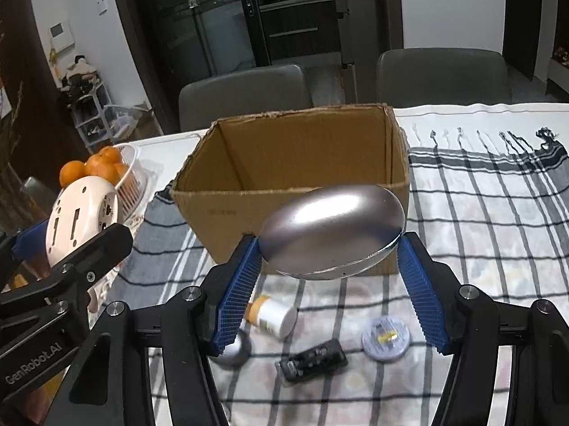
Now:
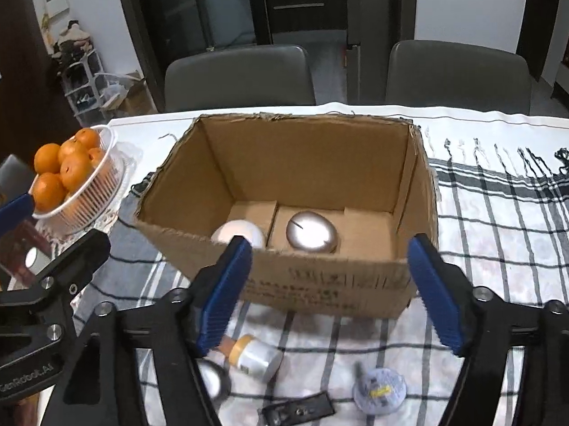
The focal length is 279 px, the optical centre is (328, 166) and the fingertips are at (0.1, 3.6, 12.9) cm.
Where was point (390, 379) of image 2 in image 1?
[394, 325]
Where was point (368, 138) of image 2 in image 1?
[354, 123]
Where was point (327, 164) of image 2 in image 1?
[323, 148]
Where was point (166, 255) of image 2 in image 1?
[195, 232]
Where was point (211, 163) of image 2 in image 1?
[227, 161]
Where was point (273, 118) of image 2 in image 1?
[277, 115]
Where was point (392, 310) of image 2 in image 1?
[392, 267]
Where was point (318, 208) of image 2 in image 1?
[319, 189]
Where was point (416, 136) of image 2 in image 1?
[390, 114]
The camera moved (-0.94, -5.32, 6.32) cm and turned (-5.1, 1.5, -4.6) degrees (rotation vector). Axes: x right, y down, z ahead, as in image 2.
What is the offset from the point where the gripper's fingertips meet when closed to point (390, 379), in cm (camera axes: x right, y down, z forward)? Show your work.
Same point in image 1: (394, 325)
Lens distortion: too large to triangulate
Depth ≈ 19.6 cm
Right of the camera ≈ 5.7 cm
Down from the camera ≈ 19.6 cm
From the fingertips = (right, down, depth) - fingertips = (5.7, 19.6, 19.6) - (0.1, 3.6, 12.9) = (5.6, 16.0, 6.7) cm
Would the fingertips close on that exact spot? no
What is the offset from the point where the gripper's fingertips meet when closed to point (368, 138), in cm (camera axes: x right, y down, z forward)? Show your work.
Same point in image 1: (354, 123)
Lens distortion: small
With the camera's turn undone = (354, 123) rotated by (5.1, -1.5, 4.6) degrees = (351, 99)
Parallax in y = 99 - 138 = -39 px
Pixels from centre = 99 - 166 = -67 px
Depth = (focal length · move down - pixels from centre · move ahead) / parallax = (279 · (-5.32) - (-67) · 6.32) / (-39) = (-1484.28 - (-423.44)) / (-39) = -1060.84 / (-39) = 27.2 cm
Right of the camera = (x - centre x) · depth / focal length = (368 - 328) · 27.2 / 279 = 3.9 cm
Down from the camera = (y - centre y) · depth / focal length = (138 - 166) · 27.2 / 279 = -2.7 cm
From the fingertips = (right, down, depth) - fingertips = (3.9, -2.7, 27.2) - (0.1, 3.6, 12.9) = (3.8, -6.3, 14.3) cm
Would the fingertips close on that exact spot? no
